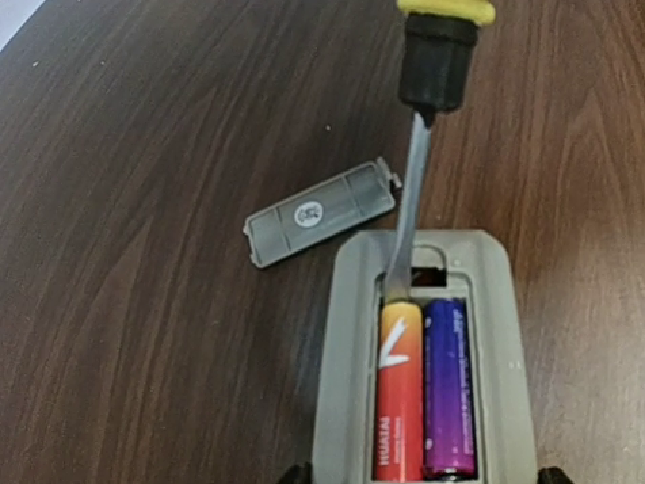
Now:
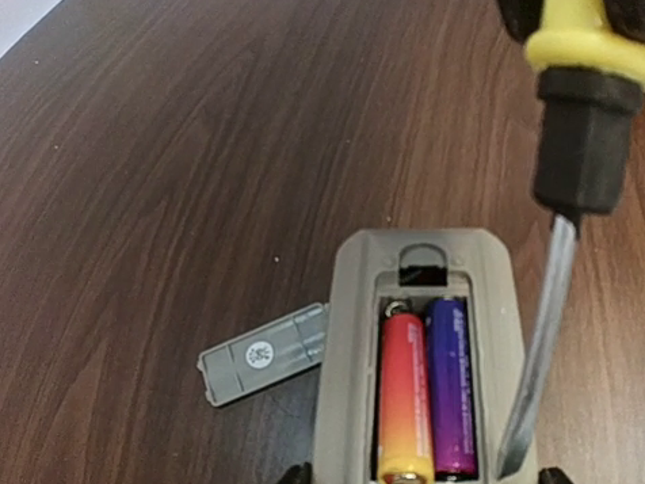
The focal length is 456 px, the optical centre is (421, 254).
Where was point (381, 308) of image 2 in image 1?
moved
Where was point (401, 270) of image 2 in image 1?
moved
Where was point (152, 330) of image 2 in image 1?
[198, 203]
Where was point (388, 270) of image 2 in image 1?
moved
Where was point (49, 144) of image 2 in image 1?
[96, 61]
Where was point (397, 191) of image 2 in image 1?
hidden
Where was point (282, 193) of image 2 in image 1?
[334, 70]
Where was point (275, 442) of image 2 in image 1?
[322, 300]
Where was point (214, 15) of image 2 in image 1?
out of view
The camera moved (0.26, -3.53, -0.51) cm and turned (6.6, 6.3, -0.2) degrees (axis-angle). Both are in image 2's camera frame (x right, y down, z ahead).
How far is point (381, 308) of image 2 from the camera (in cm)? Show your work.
Match in image 1: it moved, so can't triangulate
Depth: about 11.1 cm
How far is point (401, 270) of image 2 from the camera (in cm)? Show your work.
Match in image 1: it moved, so can't triangulate
Depth: about 11.5 cm
